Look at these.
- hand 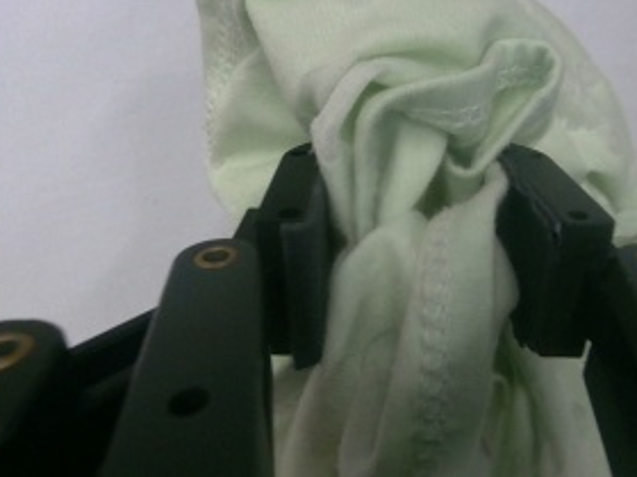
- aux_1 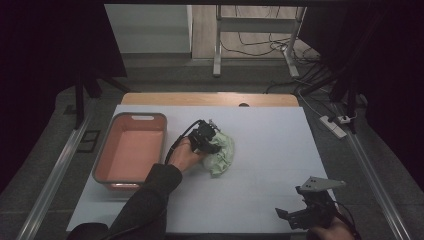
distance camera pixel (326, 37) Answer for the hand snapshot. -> ~10.3 cm
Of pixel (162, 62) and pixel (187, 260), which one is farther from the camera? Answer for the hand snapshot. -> pixel (162, 62)
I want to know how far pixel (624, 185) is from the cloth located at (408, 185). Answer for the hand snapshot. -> ~6.7 cm
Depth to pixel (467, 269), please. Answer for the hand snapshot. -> ~8.4 cm
